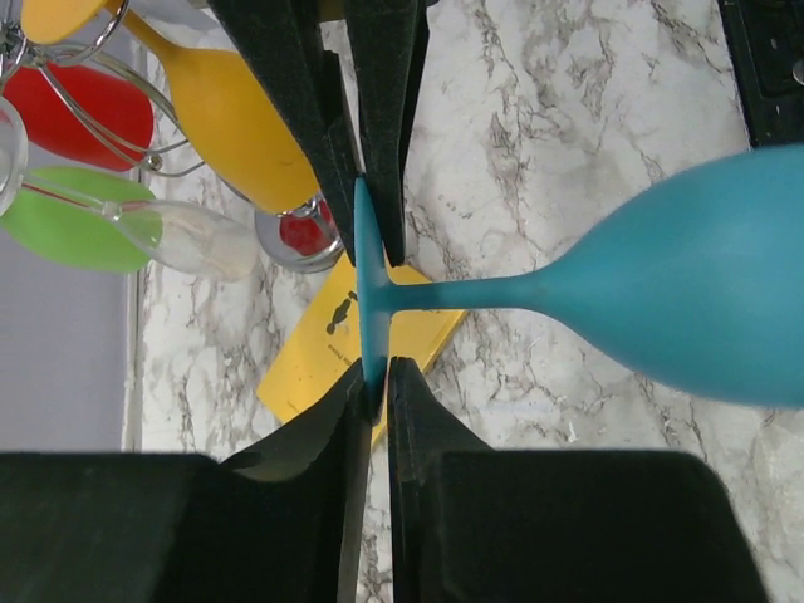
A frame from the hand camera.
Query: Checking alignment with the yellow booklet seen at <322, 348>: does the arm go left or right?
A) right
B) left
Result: B
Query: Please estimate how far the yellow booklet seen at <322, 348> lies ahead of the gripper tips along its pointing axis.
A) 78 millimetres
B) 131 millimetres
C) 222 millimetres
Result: C
